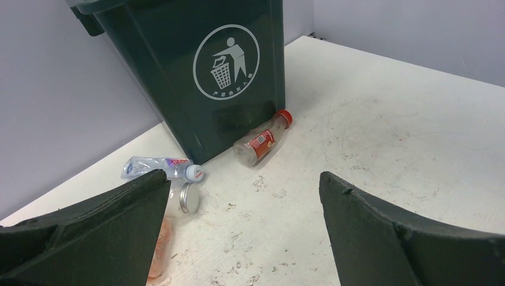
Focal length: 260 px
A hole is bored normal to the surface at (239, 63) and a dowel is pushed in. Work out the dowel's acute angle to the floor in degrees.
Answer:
~4 degrees.
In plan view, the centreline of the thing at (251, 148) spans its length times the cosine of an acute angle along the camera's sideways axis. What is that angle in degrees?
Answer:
~43 degrees.
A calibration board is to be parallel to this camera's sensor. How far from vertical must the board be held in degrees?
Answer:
~44 degrees.
